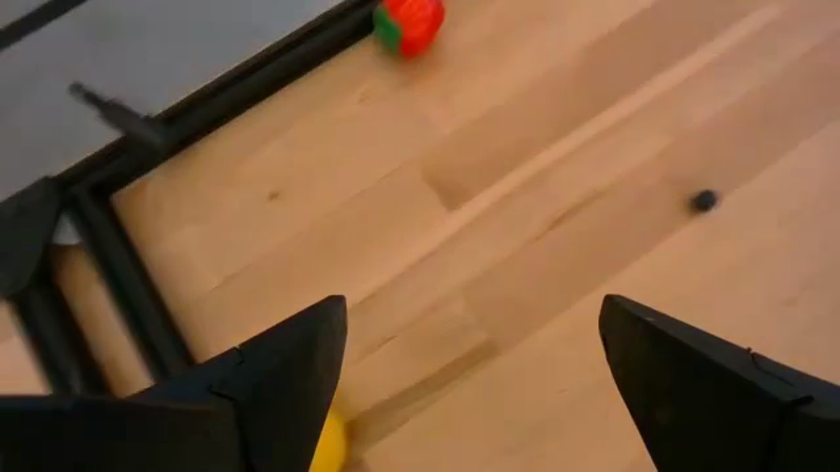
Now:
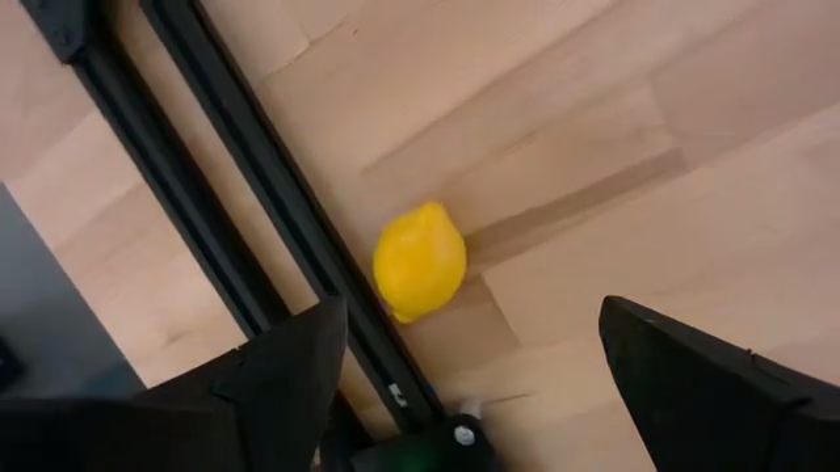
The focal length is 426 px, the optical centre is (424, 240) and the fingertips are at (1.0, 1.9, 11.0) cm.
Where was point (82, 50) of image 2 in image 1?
[22, 291]
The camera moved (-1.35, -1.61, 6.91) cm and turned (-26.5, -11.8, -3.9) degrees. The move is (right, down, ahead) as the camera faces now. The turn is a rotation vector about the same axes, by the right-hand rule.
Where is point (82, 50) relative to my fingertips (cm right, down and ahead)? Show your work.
Match in image 1: (22, 291)
Lens distortion: small
Without the rotation = (22, 291) rotated by (26.5, 11.8, 3.9) degrees = (148, 72)
Shift in x = 148 - 82 = 66 px
Pixels from centre = 148 - 424 = -276 px
Depth = (focal length * move right - pixels from centre * move ahead) / shift = (426 * (-1.35) - (-276) * 6.91) / 66 = (-575.1 - (-1907.16)) / 66 = 1332.06 / 66 = 20.2 cm
Right of the camera ≈ -16.4 cm
Down from the camera ≈ -9.2 cm
From the fingertips = (right, down, depth) - fingertips = (-16.4, -9.2, 20.2) - (1.0, 1.9, 11.0) = (-17.4, -11.1, 9.2) cm
If I closed now, would that point be between the fingertips? no
